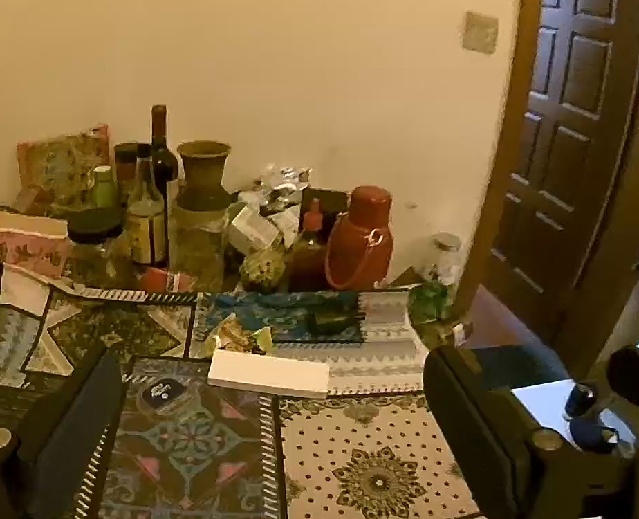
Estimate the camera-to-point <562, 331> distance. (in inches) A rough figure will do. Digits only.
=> 65
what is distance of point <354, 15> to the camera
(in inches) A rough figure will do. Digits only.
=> 30
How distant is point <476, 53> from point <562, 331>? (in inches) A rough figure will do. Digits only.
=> 53
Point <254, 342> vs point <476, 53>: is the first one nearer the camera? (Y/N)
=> Y
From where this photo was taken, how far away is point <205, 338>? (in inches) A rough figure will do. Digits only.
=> 23
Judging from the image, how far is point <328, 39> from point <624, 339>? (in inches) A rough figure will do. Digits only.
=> 62
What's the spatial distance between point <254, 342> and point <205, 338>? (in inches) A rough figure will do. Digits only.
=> 3
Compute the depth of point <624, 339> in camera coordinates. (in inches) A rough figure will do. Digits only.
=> 54
